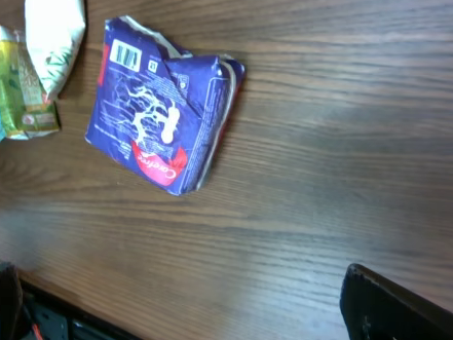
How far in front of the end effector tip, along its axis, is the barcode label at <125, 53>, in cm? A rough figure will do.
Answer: 23 centimetres
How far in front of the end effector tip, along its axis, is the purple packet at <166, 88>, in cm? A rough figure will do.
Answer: 20 centimetres
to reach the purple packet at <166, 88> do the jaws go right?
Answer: nope
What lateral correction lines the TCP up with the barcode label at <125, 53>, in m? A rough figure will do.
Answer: left: 0.05 metres
